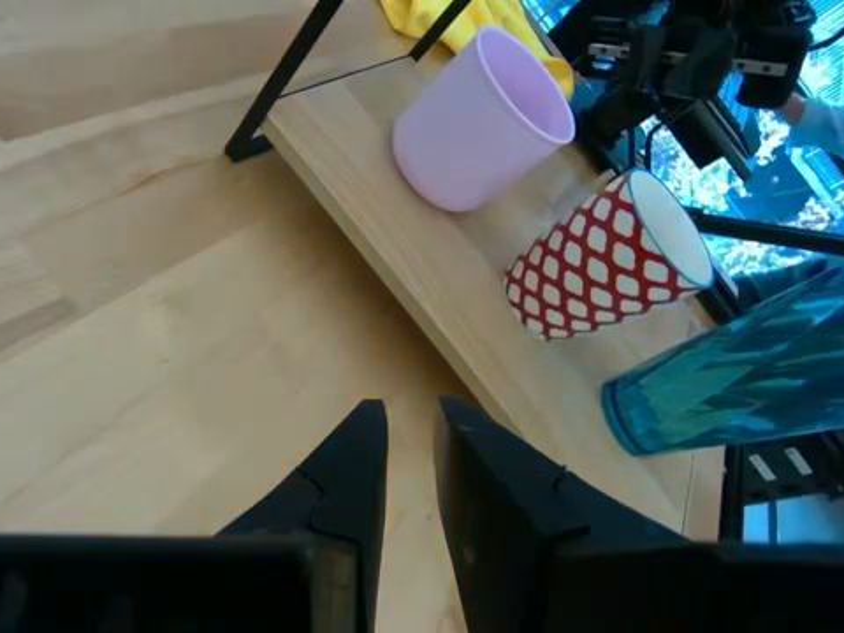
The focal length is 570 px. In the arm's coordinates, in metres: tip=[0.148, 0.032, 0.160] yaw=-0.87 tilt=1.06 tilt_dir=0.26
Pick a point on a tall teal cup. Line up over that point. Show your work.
Tall teal cup: at (788, 375)
Where the gripper would land: (110, 549)
Error right in the picture ≈ 0.319 m
Error up in the picture ≈ 0.109 m
Picture right, in the arm's axes = (cos(yaw), sin(yaw)) = (cos(-0.87), sin(-0.87)) = (0.645, -0.764)
Picture up, in the arm's axes = (-sin(yaw), cos(yaw)) = (0.764, 0.645)
Move = error right × picture right + error up × picture up = 0.319 × (0.645, -0.764) + 0.109 × (0.764, 0.645) = (0.289, -0.173) m
Target = tip + move = (0.148, 0.032) + (0.289, -0.173) = (0.437, -0.141) m
Length of the move = √(0.289² + (-0.173)²) = 0.337 m
Already lined up (within 0.02 m)? 0.337 ≥ 0.02, so no
